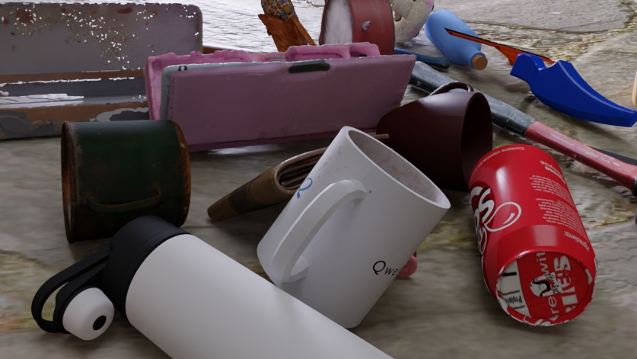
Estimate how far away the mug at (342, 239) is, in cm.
43.3
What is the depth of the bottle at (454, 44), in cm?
89.8
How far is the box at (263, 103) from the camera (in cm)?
62.3
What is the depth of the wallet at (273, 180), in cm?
53.6
